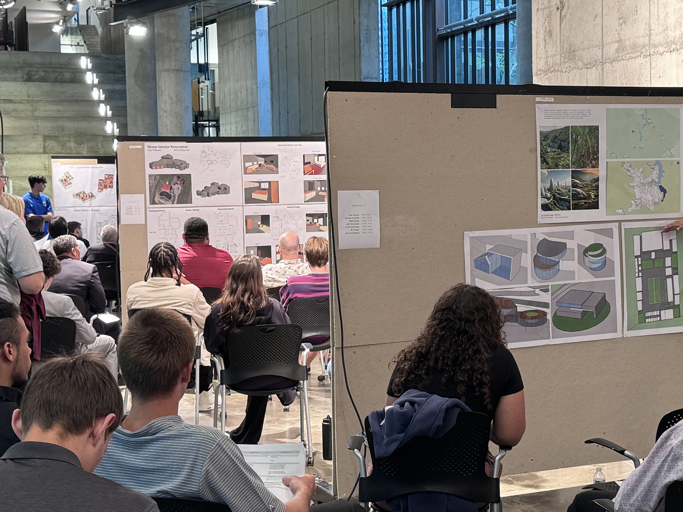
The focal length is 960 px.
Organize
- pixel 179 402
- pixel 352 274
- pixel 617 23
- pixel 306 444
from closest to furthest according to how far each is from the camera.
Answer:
pixel 179 402 < pixel 352 274 < pixel 306 444 < pixel 617 23

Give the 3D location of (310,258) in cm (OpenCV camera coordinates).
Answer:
(-20, 1, 646)

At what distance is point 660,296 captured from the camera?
4451 millimetres

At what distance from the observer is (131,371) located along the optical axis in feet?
7.84

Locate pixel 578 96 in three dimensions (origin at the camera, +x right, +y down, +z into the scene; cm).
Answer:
(107, -72, 425)

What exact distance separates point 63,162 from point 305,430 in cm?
828

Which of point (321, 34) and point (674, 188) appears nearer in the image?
point (674, 188)

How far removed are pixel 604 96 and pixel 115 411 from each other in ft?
10.1

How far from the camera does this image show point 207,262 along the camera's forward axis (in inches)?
280

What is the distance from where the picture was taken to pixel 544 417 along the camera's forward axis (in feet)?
14.1

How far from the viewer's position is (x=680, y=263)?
176 inches

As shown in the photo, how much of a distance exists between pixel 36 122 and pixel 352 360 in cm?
1588

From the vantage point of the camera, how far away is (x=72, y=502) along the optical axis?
1591 millimetres

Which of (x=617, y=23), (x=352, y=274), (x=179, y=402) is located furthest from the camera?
(x=617, y=23)

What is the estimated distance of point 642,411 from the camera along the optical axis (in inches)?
176

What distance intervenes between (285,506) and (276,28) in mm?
19459

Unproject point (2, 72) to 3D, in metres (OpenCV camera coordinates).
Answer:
(-6.52, -3.55, 19.05)

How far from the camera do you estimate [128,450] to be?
2395 mm

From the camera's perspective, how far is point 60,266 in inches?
259

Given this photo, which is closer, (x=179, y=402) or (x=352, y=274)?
(x=179, y=402)

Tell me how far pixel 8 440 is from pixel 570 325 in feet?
7.83

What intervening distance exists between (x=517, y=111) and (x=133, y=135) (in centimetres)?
916

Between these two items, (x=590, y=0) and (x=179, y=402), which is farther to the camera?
(x=590, y=0)
